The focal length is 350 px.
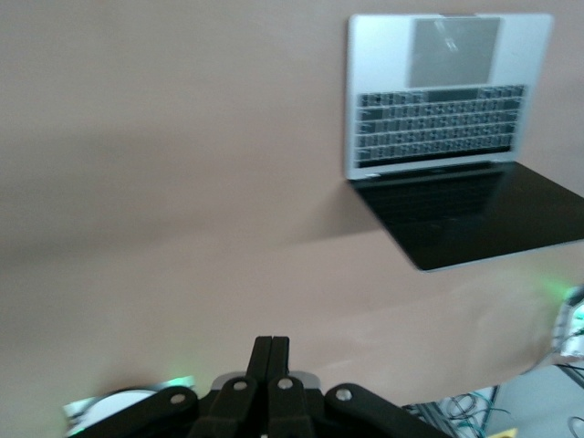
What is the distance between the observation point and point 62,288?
48.6cm

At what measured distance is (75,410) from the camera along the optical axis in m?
0.579

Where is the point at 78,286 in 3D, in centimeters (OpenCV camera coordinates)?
(-30.3, 8.9, 49.0)

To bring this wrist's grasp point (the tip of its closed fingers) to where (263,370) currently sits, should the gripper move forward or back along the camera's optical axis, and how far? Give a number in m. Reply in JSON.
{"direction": "back", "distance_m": 0.035}

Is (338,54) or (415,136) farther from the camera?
(415,136)

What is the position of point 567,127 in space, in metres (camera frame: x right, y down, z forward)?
(0.455, -0.160, 0.585)

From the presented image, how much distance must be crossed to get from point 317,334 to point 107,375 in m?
0.356

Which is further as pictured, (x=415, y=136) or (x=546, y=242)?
(x=415, y=136)

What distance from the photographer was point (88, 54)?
0.381 m

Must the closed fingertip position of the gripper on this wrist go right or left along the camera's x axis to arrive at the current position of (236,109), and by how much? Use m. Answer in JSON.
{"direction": "left", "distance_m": 0.063}

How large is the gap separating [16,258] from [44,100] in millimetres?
209

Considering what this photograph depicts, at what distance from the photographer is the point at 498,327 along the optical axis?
0.774 metres

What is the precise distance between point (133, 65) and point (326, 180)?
282mm

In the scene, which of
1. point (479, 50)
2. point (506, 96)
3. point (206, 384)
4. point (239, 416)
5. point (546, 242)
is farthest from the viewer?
point (206, 384)

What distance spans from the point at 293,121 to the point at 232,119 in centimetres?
8.0

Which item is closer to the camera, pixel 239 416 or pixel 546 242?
pixel 239 416

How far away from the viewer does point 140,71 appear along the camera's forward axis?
0.400 m

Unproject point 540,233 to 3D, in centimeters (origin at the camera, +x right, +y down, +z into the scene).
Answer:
(28.7, 1.2, 41.0)

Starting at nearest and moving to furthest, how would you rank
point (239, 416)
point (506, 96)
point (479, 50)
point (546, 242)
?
point (239, 416) → point (546, 242) → point (479, 50) → point (506, 96)

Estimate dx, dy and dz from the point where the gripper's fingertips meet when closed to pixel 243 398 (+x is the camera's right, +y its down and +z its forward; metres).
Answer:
(-0.006, -0.007, -0.054)

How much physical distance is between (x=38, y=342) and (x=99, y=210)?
234 mm

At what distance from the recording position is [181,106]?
0.426 metres

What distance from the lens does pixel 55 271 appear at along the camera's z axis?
474 mm

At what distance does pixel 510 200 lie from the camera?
47.6 cm

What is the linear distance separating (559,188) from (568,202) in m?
0.042

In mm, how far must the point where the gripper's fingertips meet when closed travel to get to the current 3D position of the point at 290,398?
57

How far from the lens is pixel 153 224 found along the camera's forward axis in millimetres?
479
